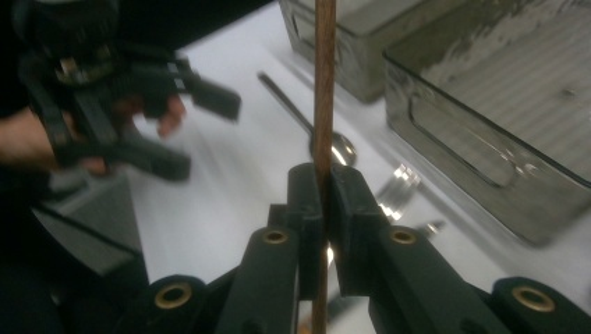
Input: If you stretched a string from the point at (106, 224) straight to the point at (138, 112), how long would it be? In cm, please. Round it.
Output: 109 cm
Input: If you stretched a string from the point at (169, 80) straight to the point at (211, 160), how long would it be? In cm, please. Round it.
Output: 10 cm
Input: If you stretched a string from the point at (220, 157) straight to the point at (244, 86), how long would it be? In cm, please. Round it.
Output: 10 cm
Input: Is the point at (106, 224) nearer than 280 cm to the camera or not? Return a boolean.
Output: true
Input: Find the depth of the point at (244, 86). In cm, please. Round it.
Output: 36 cm
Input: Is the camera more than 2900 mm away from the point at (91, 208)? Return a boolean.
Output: false
